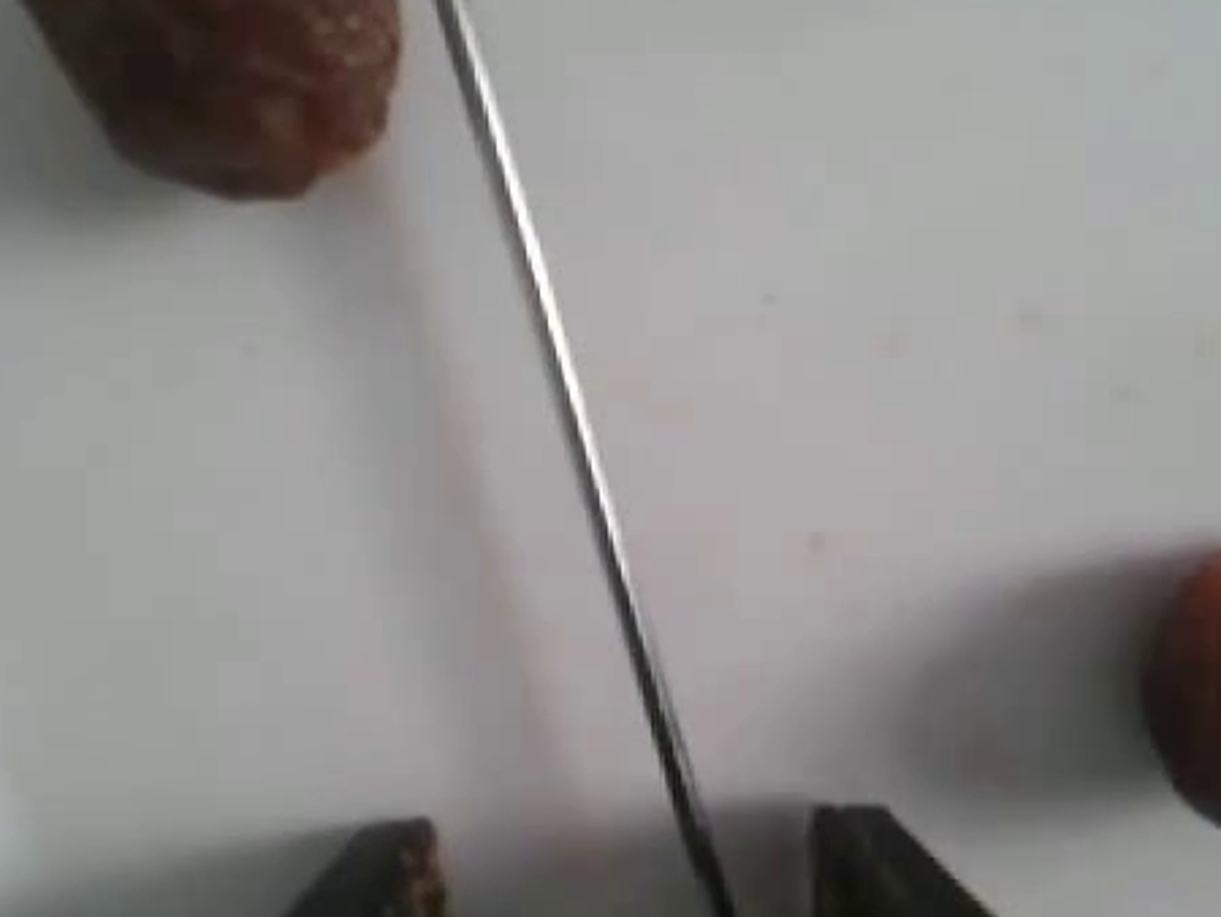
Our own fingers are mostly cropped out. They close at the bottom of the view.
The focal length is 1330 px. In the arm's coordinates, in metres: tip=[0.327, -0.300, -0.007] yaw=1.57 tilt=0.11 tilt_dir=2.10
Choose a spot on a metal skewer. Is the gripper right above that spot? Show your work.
Metal skewer: at (454, 20)
Going straight down, the gripper lands at: (615, 886)
Offset right in the image ~ -0.012 m
Offset up in the image ~ 0.075 m
Image right, in the arm's axes = (cos(yaw), sin(yaw)) = (cos(1.57), sin(1.57)) = (0.001, 1.000)
Image up, in the arm's axes = (-sin(yaw), cos(yaw)) = (-1.000, 0.001)
Move = offset right * image right + offset up * image up = -0.012 * (0.001, 1.000) + 0.075 * (-1.000, 0.001) = (-0.075, -0.012) m
New position = tip + move = (0.327, -0.300) + (-0.075, -0.012) = (0.252, -0.312) m
Distance to move = sqrt((-0.075)**2 + (-0.012)**2) = 0.076 m
Lined up (within 0.02 m)? 0.076 >= 0.02, so no
